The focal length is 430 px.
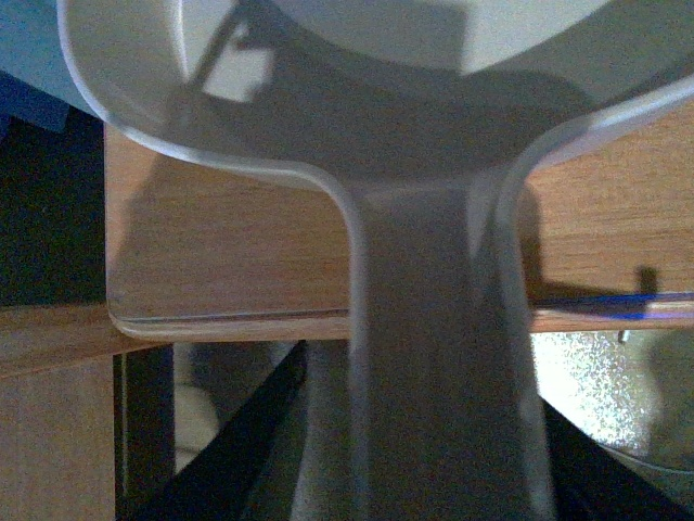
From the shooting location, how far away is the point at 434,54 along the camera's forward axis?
155mm

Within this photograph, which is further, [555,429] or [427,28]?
[427,28]

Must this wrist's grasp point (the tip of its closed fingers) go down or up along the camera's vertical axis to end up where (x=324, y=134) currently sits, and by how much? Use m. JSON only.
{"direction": "up", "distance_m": 0.070}

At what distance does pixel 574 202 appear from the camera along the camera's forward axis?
0.486ft

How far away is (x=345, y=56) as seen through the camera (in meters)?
0.16

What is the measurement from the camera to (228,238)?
0.18 metres

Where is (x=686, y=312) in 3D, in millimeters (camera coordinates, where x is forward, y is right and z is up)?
(140, 111, -15)

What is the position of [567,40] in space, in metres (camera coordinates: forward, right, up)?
(0.144, 0.074, 0.076)

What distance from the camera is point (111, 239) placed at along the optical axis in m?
0.19

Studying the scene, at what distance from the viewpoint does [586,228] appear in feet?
0.48

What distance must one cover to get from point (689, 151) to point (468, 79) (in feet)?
0.25

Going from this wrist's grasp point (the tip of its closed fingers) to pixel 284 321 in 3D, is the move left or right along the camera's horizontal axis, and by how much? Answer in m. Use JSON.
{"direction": "left", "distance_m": 0.033}

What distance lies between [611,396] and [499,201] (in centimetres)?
71.2

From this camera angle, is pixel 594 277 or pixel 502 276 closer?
pixel 502 276

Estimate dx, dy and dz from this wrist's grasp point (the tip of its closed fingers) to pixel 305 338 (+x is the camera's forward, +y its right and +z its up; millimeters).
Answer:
(66, -25, -6)

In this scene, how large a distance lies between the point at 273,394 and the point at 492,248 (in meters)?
0.05

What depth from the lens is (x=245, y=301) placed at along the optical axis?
0.17 metres

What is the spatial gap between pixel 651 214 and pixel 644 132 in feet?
0.09

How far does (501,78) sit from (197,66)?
116 millimetres

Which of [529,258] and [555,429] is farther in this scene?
[529,258]

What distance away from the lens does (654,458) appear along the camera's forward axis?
63.3 cm

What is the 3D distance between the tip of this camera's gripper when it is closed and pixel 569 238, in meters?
0.09

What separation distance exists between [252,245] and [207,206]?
0.086ft

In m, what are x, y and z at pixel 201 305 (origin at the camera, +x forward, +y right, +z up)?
(0.178, -0.060, -0.016)

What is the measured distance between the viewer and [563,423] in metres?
0.07
